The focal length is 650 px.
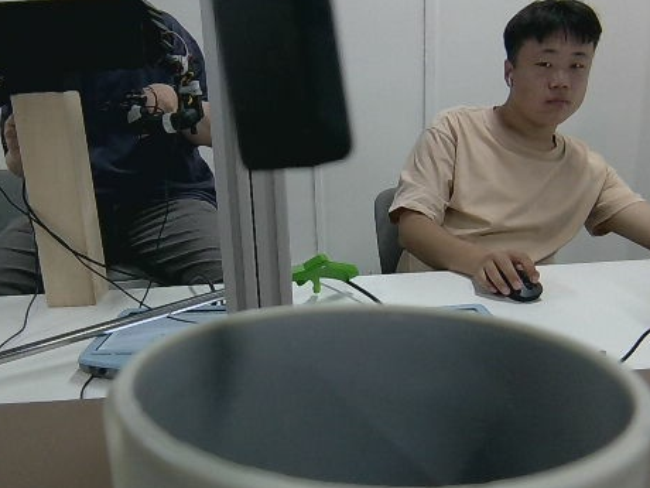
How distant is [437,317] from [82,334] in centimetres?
93.0

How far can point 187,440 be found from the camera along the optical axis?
12.8 cm

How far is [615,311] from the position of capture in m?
1.092

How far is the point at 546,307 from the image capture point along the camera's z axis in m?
1.125

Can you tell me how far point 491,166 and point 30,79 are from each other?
0.984 m

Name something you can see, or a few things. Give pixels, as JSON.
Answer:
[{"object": "cup", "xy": [372, 480]}]

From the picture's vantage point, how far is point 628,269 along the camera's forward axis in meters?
1.320

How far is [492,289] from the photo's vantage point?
1.192 m

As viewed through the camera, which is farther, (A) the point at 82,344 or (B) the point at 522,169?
(B) the point at 522,169

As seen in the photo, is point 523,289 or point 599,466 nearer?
point 599,466

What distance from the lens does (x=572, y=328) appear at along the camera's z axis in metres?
1.030

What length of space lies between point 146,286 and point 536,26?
1.007 m

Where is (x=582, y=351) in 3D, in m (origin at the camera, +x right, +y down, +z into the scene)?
(0.055, 0.023, 0.140)

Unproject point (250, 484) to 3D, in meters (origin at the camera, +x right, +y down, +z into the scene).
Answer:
(-0.009, 0.029, 0.078)

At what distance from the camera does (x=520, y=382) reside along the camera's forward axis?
0.139 m

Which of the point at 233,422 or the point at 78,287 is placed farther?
the point at 78,287

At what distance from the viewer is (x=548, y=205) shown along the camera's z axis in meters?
1.530

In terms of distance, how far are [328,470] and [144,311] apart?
0.940m
